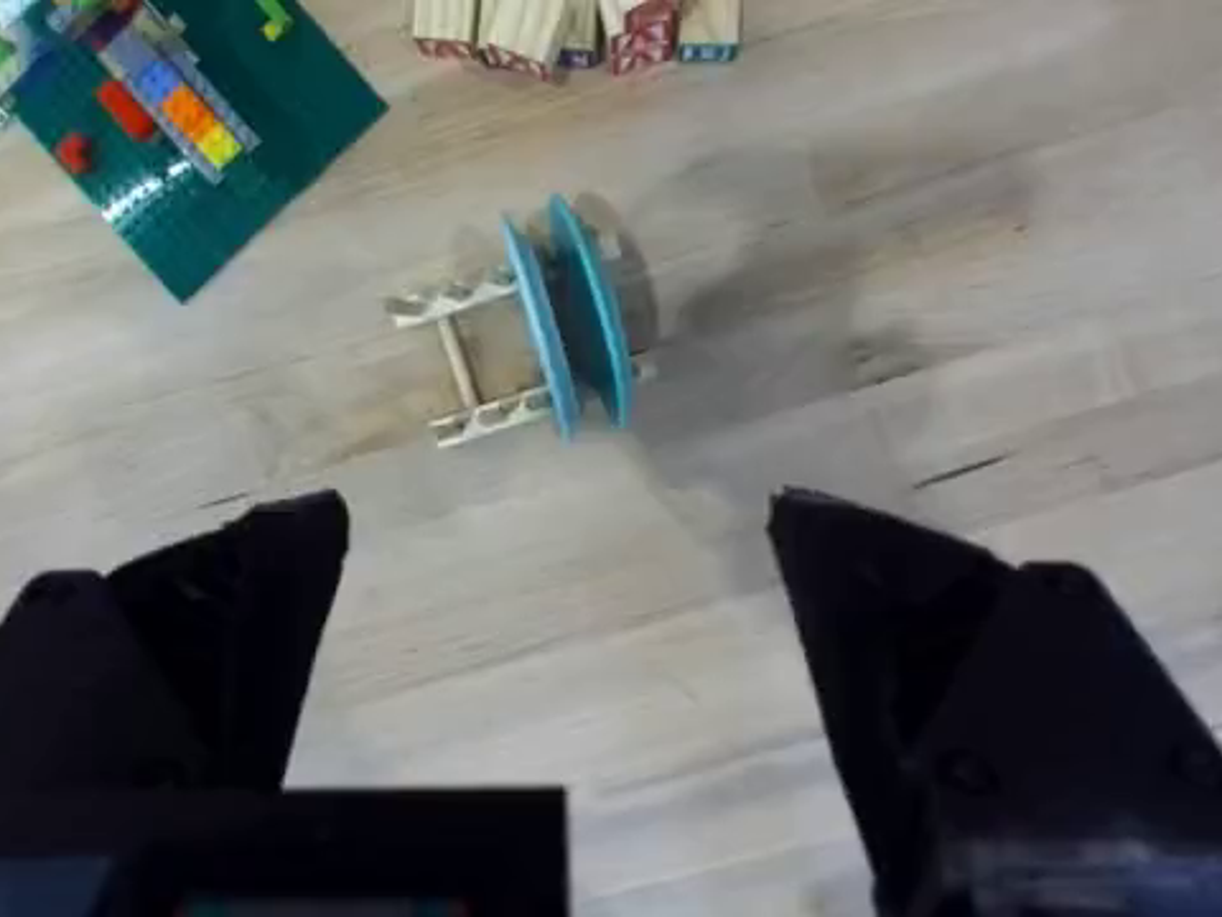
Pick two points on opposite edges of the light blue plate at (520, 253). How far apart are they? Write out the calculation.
Physical size ≈ 9.3 cm
Edge pixels: (513, 227), (572, 428)
Apparent size = √((572 − 513)² + (428 − 227)²) = 209 px
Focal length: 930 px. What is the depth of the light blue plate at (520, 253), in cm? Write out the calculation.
Distance = focal length × physical size / apparent size = 930 × 9.3 / 209 = 41.4 cm
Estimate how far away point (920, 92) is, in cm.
47.9
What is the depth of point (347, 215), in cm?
51.1
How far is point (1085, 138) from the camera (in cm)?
47.4
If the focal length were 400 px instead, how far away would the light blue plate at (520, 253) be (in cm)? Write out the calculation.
Distance = focal length × physical size / apparent size = 400 × 9.3 / 209 = 17.8 cm
